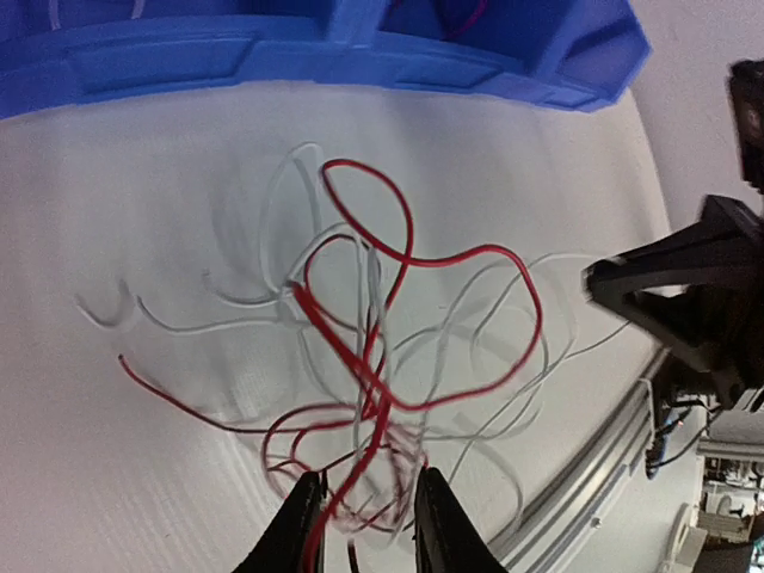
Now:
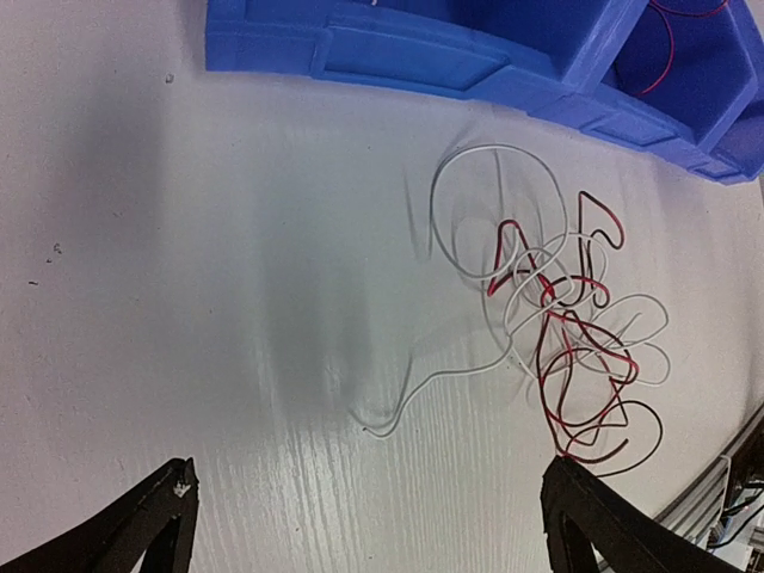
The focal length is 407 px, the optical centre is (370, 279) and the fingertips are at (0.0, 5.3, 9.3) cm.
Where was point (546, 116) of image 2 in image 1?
[337, 79]
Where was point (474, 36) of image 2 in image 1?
[215, 22]
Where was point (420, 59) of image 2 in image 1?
[168, 59]
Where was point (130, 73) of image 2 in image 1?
out of view
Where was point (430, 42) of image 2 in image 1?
[170, 41]
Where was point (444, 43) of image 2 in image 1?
[184, 38]
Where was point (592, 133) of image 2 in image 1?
[401, 85]
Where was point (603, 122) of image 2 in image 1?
[406, 72]
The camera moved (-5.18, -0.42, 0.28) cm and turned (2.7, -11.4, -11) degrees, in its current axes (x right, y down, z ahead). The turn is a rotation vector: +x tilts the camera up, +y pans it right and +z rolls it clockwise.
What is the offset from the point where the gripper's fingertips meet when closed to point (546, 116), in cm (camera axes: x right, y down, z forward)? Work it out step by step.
Match in image 1: (337, 79)
Lens distortion: too large to triangulate
Estimated depth ≈ 18.5 cm
Right of the camera ≈ 9.1 cm
Down from the camera ≈ -8.4 cm
Offset = (right, down, depth) − fingertips = (9.1, -8.4, 18.5) − (0.0, 5.3, 9.3) = (9.1, -13.7, 9.2) cm
Between the fingers? no
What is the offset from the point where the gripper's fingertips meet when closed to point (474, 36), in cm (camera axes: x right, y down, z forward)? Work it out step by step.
Match in image 1: (215, 22)
Lens distortion: too large to triangulate
Estimated depth ≈ 13.2 cm
Right of the camera ≈ 4.0 cm
Down from the camera ≈ -9.2 cm
Offset = (right, down, depth) − fingertips = (4.0, -9.2, 13.2) − (0.0, 5.3, 9.3) = (4.0, -14.5, 3.9) cm
Between the fingers? no
